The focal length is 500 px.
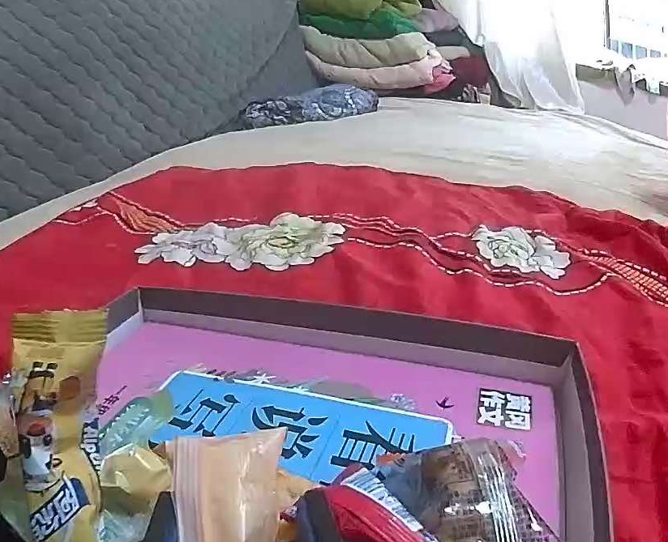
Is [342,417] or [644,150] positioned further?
[644,150]

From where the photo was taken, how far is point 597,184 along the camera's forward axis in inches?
29.01

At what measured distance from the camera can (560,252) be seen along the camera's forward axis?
0.441m

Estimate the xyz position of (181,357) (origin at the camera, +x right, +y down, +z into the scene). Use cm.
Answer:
(-9.8, 5.5, 30.7)

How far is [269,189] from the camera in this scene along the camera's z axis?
62.0 cm

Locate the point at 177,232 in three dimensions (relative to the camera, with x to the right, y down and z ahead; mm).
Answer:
(-165, -45, 519)

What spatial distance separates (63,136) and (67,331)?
82.1 centimetres

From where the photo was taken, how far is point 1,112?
67.7cm

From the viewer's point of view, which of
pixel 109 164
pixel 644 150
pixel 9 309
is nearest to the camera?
pixel 9 309

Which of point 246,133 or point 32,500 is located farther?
point 246,133

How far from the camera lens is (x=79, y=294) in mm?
391

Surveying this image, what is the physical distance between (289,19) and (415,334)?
1.640m

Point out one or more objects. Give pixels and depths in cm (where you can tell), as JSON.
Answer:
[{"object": "red packet", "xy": [385, 536], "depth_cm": 12.4}, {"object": "orange packet", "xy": [231, 532]}]

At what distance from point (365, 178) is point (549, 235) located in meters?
0.250

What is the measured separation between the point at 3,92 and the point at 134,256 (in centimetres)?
51.2

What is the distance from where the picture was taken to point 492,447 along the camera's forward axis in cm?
17.5

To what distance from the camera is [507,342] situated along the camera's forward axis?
0.917 ft

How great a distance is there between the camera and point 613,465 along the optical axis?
0.687ft
